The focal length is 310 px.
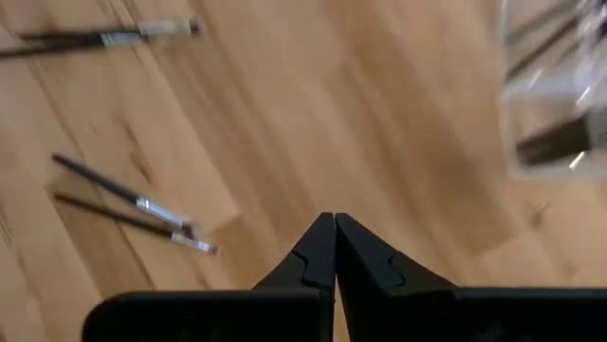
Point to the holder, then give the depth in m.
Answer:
[559,96], 0.213 m

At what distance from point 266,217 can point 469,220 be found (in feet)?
0.485

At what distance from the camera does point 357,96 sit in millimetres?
227

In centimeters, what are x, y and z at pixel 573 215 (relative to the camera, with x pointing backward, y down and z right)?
(-21.3, 3.0, 18.5)

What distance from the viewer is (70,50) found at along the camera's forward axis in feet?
0.811

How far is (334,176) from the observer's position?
0.228 meters

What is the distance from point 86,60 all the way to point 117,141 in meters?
0.071

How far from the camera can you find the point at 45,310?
246 mm

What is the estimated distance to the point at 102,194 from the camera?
24.3 cm

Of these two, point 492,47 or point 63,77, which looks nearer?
point 492,47

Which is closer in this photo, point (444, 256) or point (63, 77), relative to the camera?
point (444, 256)

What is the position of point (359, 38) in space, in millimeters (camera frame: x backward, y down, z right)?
(-228, -99, 38)

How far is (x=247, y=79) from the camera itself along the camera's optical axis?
23.5 cm

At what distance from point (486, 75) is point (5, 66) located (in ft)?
1.245

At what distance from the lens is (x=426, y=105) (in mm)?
223

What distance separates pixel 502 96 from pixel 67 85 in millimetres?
336

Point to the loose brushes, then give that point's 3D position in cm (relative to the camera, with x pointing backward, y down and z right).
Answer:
(128, 196), at (-23.9, 1.9, -14.1)

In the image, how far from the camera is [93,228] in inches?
9.58
